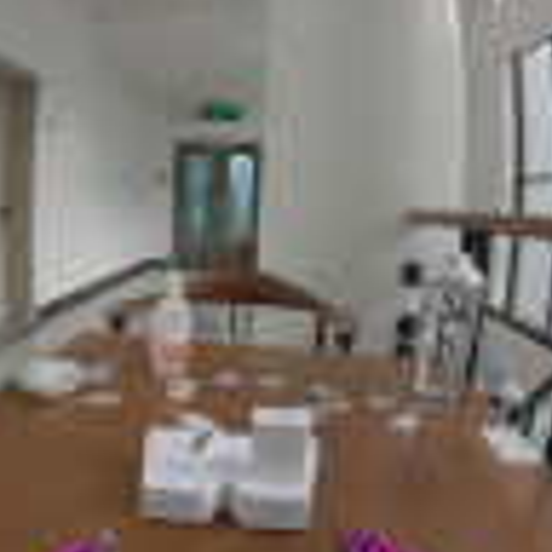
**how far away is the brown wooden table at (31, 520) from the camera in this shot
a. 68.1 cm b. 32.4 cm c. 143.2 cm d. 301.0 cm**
b

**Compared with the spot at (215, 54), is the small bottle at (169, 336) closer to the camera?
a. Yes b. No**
a

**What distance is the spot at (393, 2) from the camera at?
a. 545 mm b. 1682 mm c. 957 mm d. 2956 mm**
b

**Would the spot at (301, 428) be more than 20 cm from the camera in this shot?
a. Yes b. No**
a

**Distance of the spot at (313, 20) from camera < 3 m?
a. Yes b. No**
a

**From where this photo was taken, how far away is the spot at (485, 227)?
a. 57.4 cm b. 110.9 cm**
b

